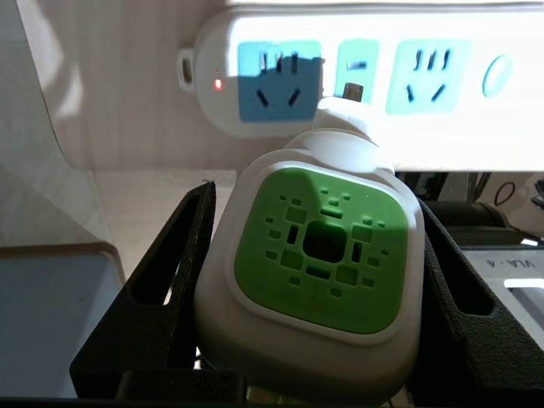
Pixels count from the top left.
viewer distance to the surface at (x=485, y=50) - 13.1 centimeters.
shallower of the surface at (x=8, y=262) and the surface at (x=113, y=58) - The surface at (x=113, y=58).
measured depth of the surface at (x=16, y=190) - 108.7 centimeters.
